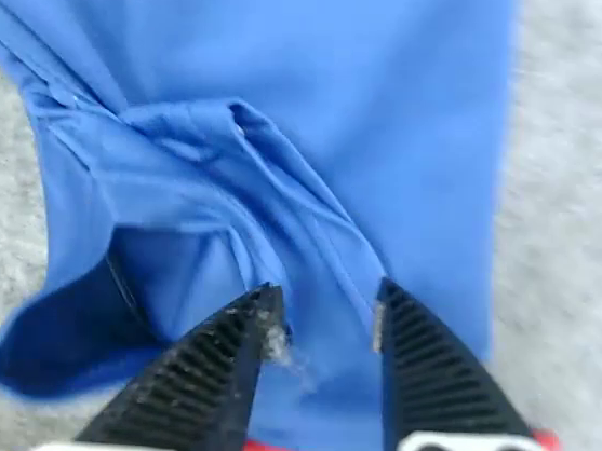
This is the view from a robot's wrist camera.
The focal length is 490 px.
Range to the point at (526, 97), in cm?
15.2 cm

Does the camera see the point at (509, 364) from a shorter distance than the point at (526, 229)?
no

Which lies at the greater depth: the point at (447, 437) or the point at (554, 236)?
the point at (554, 236)

From where the camera stands, is the point at (161, 415) or the point at (4, 22) closer?
the point at (161, 415)

Can you estimate how far the point at (509, 364) is from the point at (161, 415), in cm?
16.2 cm

